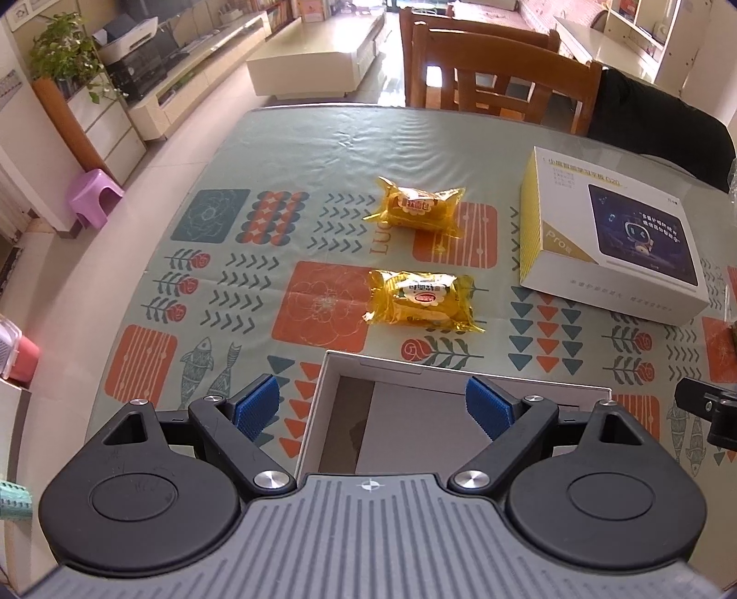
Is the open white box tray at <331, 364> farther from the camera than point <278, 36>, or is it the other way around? Point <278, 36>.
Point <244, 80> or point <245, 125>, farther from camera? Point <244, 80>.
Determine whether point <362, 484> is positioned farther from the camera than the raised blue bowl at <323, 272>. There isn't a raised blue bowl in this view.
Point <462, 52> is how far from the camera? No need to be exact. 22 inches.
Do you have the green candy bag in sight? No.
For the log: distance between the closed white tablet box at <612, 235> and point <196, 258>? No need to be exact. 20 inches.
